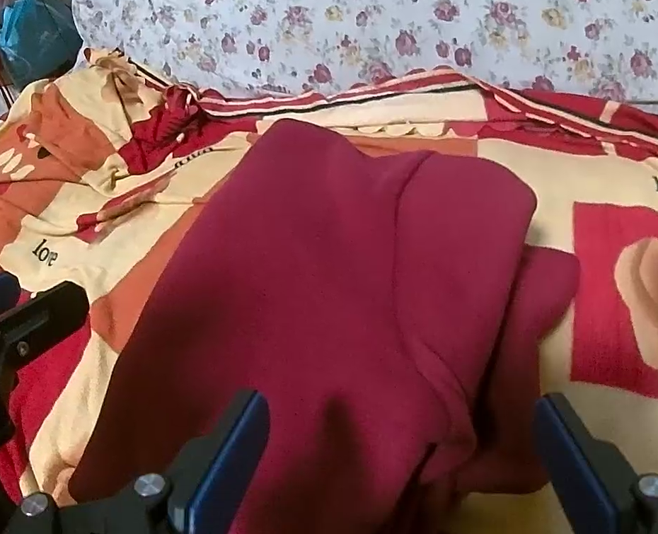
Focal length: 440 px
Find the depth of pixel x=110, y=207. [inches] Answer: about 17.6 in
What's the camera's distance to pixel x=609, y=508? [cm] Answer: about 5.7 cm
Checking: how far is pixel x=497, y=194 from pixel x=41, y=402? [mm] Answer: about 348 mm
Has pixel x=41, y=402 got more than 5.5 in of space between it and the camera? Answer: yes
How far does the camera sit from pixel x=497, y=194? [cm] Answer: about 20.2 cm
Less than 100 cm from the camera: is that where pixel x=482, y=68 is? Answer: yes
